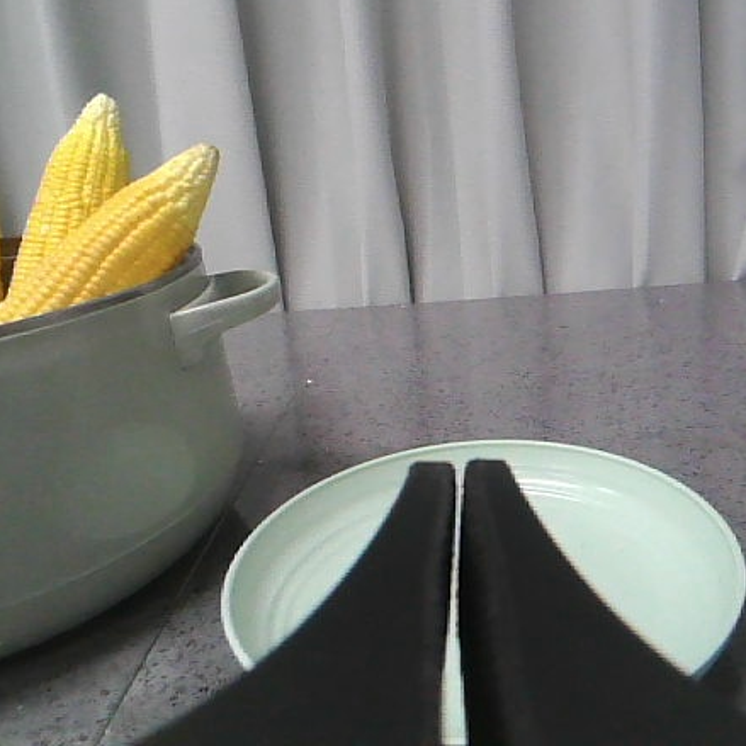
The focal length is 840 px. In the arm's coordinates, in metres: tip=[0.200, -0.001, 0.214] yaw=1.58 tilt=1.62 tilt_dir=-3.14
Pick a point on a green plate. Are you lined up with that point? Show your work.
Green plate: pixel (631, 525)
Spot straight below the gripper: below the picture
Gap right in the picture ≈ 0.072 m
Gap up in the picture ≈ 0.211 m
Picture right, in the arm's axes = (cos(yaw), sin(yaw)) = (cos(1.58), sin(1.58)) = (-0.009, 1.000)
Picture up, in the arm's axes = (-sin(yaw), cos(yaw)) = (-1.000, -0.009)
Move = gap right · picture right + gap up · picture up = 0.072 · (-0.009, 1.000) + 0.211 · (-1.000, -0.009) = (-0.212, 0.070) m
Goal = tip + move = (0.200, -0.001) + (-0.212, 0.070) = (-0.012, 0.069) m
Length of the move = √((-0.212)² + 0.070²) = 0.223 m
Lined up (within 0.02 m)? 0.223 ≥ 0.02, so no
